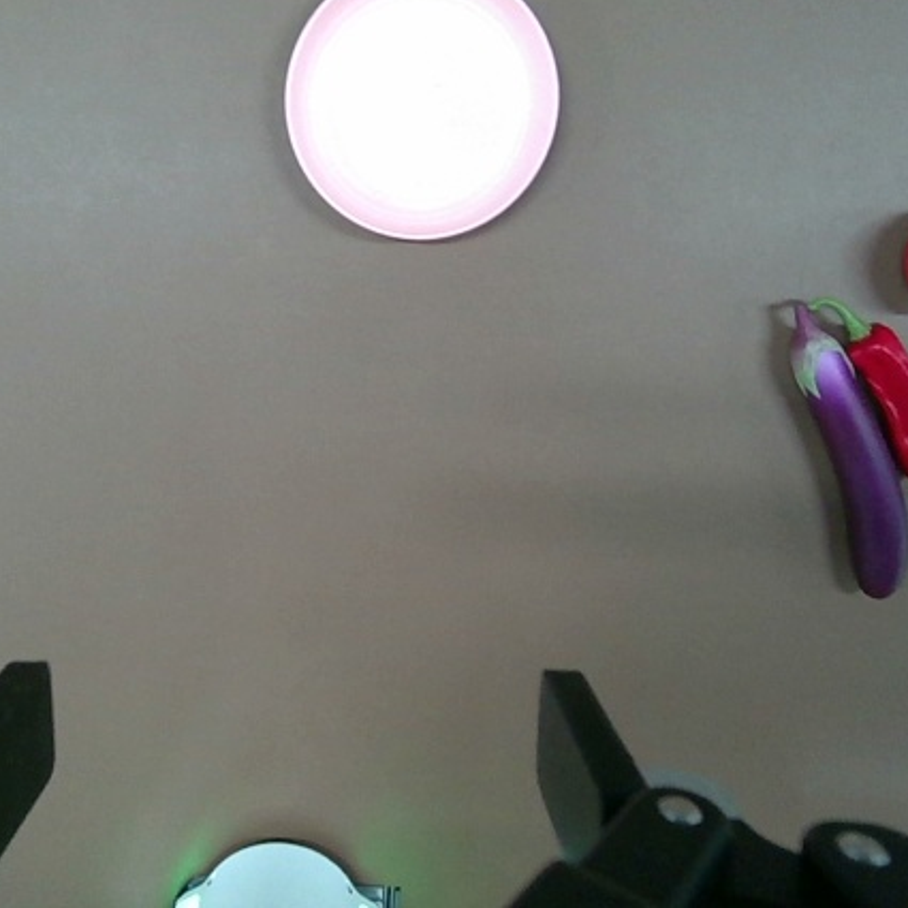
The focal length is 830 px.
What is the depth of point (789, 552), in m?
0.685
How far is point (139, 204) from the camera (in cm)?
64.3
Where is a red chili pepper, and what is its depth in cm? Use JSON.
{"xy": [881, 357], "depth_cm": 62.0}
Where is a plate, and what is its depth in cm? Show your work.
Pixel: (419, 84)
Endpoints: (300, 36), (543, 158)
Size in the image = sqrt((543 - 300)**2 + (158 - 36)**2) = 272 px
Physical size ~ 19.8 cm
Distance from the camera = focal length * physical size / size in the image = 830 * 19.8 / 272 = 60.4 cm
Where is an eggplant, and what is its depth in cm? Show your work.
Pixel: (823, 372)
Endpoints: (812, 314), (896, 588)
Size in the image = sqrt((896 - 812)**2 + (588 - 314)**2) = 287 px
Physical size ~ 23.1 cm
Distance from the camera = focal length * physical size / size in the image = 830 * 23.1 / 287 = 66.8 cm
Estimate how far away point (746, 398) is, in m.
0.663
